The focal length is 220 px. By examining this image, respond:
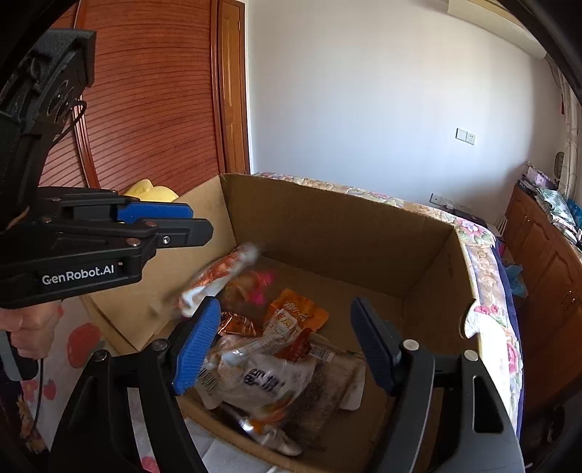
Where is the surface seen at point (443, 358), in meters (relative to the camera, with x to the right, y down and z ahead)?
(0.063, 0.046, 0.064)

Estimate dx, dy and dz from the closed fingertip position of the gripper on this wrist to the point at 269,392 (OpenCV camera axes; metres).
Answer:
(-0.014, 0.084, 0.024)

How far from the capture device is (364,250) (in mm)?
235

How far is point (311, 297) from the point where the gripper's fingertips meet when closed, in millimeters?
136

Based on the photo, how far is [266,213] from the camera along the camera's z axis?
0.268 meters

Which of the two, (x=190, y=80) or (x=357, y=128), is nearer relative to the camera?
(x=190, y=80)

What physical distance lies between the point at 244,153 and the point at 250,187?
6.013 ft

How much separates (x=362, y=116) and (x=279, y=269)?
5.043 feet

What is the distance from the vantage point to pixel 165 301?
0.228 meters

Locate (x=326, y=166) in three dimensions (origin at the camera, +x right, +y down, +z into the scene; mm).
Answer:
(336, -641, 1754)

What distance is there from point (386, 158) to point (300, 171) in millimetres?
750

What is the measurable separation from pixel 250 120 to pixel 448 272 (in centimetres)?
202.8

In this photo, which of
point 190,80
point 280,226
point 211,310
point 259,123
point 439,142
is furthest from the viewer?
point 259,123

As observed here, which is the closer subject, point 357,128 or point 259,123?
point 357,128

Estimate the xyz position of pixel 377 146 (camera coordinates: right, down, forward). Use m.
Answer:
(0.679, -0.722, 1.454)

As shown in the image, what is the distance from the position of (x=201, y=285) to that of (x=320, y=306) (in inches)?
5.42

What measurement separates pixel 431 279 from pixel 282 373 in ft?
0.553

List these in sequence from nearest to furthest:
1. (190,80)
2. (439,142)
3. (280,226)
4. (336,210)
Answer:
1. (336,210)
2. (280,226)
3. (190,80)
4. (439,142)

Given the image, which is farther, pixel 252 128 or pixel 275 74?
pixel 252 128

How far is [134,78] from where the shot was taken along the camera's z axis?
1.547ft

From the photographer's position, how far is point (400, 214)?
7.63 inches

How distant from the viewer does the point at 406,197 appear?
5.133ft

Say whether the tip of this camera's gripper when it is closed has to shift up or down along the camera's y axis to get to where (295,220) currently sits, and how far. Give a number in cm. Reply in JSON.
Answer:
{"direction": "up", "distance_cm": 6.3}

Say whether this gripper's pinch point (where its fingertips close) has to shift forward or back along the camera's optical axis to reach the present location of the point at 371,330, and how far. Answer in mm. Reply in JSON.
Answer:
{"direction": "back", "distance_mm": 46}

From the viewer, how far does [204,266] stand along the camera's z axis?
0.272m

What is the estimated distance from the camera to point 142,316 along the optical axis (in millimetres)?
202

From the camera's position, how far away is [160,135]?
2.221 ft
